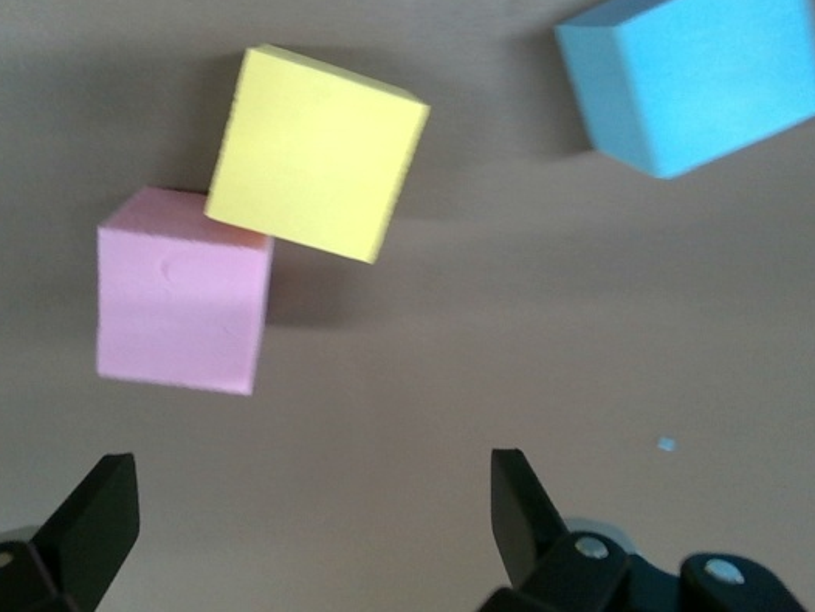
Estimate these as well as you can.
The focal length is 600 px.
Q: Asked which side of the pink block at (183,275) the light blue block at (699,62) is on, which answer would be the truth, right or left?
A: Right.
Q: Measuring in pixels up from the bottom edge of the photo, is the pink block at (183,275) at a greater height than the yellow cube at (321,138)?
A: No.
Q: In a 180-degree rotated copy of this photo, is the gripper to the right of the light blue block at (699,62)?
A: Yes.
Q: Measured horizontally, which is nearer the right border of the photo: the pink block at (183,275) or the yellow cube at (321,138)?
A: The yellow cube.
